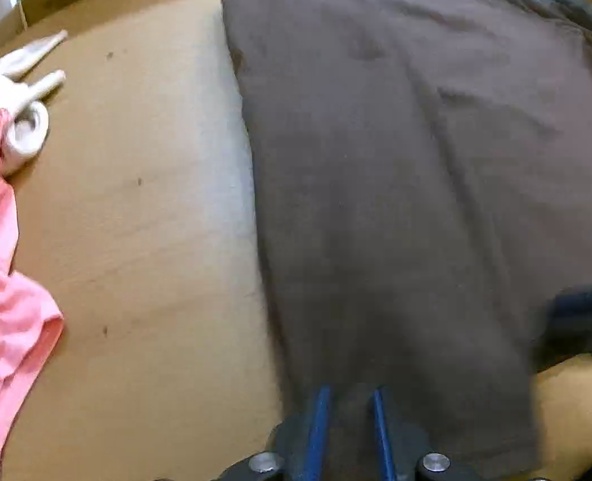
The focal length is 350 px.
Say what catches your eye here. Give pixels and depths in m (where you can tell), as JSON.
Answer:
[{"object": "white garment", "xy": [13, 109]}, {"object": "wooden table", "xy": [143, 273], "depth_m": 0.154}, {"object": "dark grey-brown garment", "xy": [414, 194], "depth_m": 0.167}]

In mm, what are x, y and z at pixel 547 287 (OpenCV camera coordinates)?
(133, 20, 149)

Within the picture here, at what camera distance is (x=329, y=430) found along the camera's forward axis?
0.394ft

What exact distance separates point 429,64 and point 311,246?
0.580ft

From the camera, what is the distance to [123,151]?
0.191 meters

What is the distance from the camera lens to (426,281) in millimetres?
145

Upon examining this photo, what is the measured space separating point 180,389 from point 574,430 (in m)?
0.193

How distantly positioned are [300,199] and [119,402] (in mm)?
125

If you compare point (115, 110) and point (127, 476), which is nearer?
point (127, 476)

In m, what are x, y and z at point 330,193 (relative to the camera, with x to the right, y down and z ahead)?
(0.016, -0.023, 0.167)

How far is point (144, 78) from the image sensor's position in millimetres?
227

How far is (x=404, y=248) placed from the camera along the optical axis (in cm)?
15.3

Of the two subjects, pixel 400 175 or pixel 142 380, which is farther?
pixel 400 175

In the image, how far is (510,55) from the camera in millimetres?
252

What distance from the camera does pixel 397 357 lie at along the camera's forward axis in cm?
13.2

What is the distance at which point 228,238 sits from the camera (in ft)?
0.532

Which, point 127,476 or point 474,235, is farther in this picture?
point 474,235

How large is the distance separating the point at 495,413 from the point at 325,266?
10.0 cm
